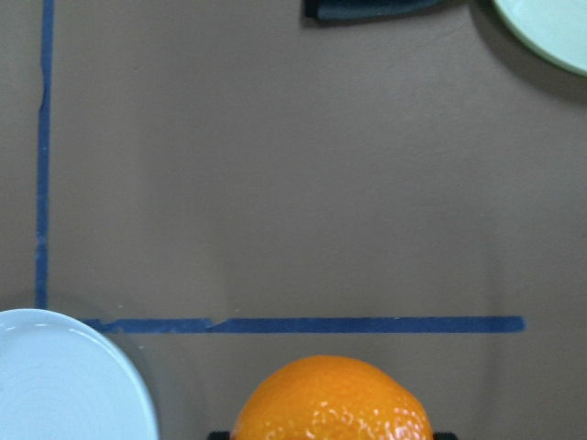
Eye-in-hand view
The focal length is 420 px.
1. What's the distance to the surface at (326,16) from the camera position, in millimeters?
Around 291 millimeters
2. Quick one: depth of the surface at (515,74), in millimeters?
Around 273 millimeters
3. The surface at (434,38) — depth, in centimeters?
Around 28.4 centimeters
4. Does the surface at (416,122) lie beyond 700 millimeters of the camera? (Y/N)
N
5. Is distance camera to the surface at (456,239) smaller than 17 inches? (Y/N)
Y
